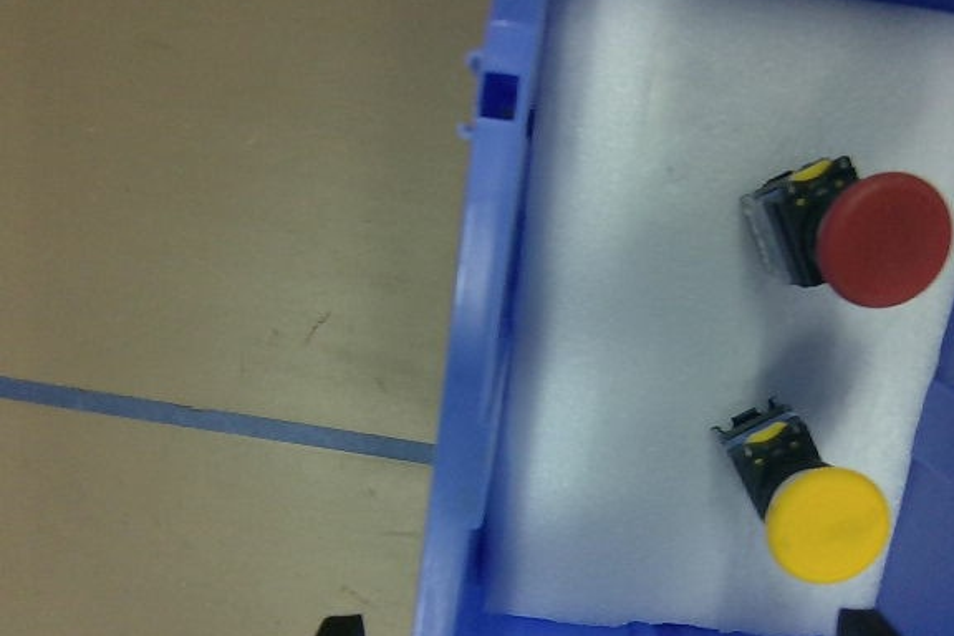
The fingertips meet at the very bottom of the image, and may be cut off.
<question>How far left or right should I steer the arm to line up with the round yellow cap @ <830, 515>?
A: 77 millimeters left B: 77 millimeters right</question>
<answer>B: 77 millimeters right</answer>
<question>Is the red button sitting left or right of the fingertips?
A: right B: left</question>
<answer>A: right</answer>
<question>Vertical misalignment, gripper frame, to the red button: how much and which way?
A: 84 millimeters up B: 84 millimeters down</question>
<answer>A: 84 millimeters up</answer>
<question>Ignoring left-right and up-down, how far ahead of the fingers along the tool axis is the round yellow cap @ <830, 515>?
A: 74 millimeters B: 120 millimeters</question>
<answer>A: 74 millimeters</answer>
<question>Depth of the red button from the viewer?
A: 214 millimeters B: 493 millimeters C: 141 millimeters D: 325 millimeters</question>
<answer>A: 214 millimeters</answer>
